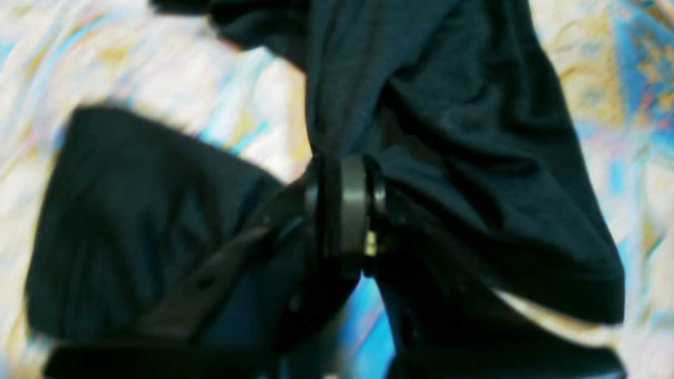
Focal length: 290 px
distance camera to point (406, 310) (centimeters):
8
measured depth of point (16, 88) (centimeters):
12
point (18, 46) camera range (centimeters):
12
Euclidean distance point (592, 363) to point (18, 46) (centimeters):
22
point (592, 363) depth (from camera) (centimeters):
4
